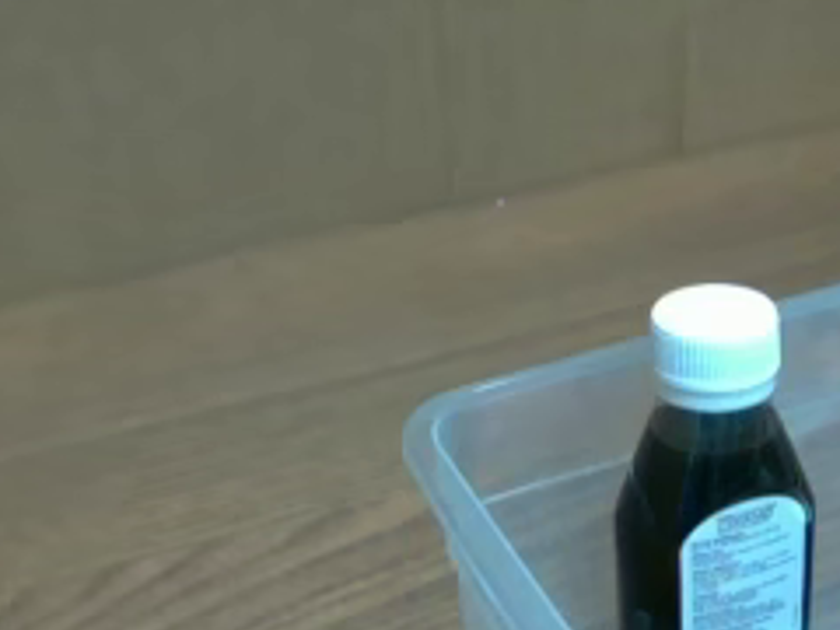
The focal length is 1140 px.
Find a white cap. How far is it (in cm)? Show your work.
Pixel: (715, 320)
Endpoints: (656, 346), (778, 346)
Apparent span = 778 - 656 = 122 px
True span ≈ 2.8 cm
Distance from the camera = focal length × true span / apparent span = 1140 × 2.8 / 122 = 26.2 cm
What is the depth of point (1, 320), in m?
0.584
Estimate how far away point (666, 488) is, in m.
0.281
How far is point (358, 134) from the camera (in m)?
0.614
